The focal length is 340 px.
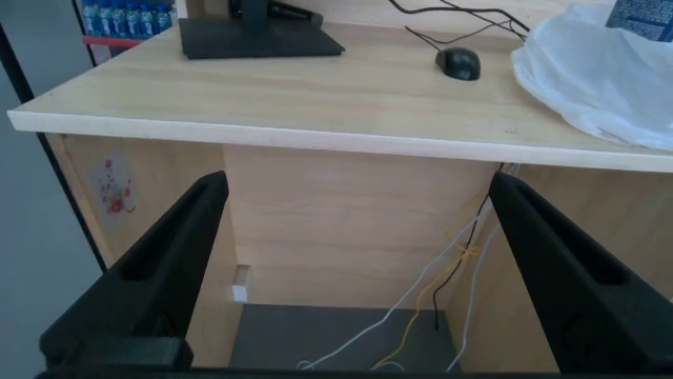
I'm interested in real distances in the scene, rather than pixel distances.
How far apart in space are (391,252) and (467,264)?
9.42 inches

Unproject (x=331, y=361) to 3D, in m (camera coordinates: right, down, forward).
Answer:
(0.003, 0.515, 1.061)

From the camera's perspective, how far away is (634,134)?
31.8 cm

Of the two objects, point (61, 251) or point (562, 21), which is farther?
point (61, 251)

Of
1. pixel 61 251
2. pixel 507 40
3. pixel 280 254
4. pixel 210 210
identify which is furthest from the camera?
pixel 61 251

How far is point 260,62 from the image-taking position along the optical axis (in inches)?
17.61

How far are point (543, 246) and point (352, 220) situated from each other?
2.819 feet

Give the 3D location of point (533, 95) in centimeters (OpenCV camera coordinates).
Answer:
(23.5, -11.7, 38.8)

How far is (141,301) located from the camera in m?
0.073

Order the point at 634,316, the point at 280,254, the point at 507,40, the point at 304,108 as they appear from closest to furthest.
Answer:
the point at 634,316 → the point at 304,108 → the point at 507,40 → the point at 280,254

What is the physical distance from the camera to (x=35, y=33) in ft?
4.485

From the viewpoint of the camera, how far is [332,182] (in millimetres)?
867

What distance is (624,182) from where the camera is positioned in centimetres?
54.7

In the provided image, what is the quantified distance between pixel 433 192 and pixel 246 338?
29.10 inches

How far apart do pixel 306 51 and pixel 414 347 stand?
0.987 m

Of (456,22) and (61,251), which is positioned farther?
(61,251)

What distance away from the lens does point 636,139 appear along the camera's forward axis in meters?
0.321

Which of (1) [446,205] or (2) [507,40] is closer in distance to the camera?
(2) [507,40]

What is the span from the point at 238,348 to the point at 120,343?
1.129m

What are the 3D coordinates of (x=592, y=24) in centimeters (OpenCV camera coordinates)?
(27.0, -17.7, 34.1)

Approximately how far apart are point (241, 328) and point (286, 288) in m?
0.189

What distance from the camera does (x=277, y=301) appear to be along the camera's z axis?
1208 millimetres

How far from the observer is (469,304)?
40.44 inches
